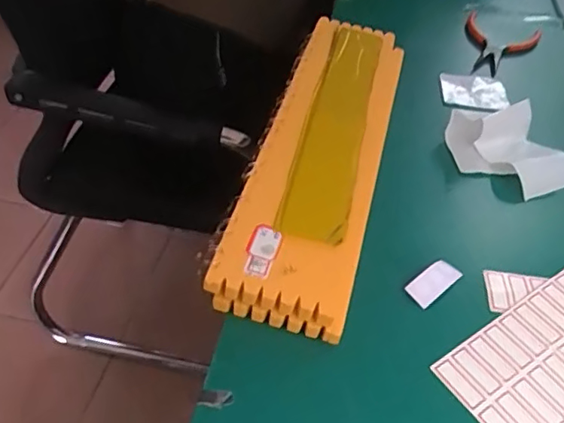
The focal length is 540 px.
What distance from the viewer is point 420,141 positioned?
18.69 inches

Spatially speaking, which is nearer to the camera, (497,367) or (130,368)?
(497,367)

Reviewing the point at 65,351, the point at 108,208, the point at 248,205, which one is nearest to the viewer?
the point at 248,205

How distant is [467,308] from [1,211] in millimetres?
1328

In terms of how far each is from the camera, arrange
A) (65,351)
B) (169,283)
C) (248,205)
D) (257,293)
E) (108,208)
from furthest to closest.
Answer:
1. (169,283)
2. (65,351)
3. (108,208)
4. (248,205)
5. (257,293)

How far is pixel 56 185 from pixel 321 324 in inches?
26.03

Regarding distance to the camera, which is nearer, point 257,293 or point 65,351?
point 257,293

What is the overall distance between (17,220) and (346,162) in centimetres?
118.5

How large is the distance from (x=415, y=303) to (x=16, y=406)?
0.96m

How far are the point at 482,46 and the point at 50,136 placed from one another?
56.8 centimetres

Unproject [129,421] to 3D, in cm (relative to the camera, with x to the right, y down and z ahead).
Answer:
(-29.1, 40.1, 103.7)

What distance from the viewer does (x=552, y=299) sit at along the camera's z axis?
368mm

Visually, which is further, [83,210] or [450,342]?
[83,210]

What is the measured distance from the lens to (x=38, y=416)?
1.03 m

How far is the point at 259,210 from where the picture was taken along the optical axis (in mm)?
383

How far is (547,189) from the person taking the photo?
0.44 metres

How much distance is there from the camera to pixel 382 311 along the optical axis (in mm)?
350

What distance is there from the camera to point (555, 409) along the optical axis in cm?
31.5

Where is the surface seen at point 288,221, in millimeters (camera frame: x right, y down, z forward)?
(4, 7, 358)

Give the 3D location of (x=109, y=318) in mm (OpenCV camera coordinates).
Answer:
(-422, 261, 1333)

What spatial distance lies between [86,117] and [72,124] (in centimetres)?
3.2

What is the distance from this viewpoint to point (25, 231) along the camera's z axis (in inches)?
52.63

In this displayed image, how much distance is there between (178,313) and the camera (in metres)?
1.33
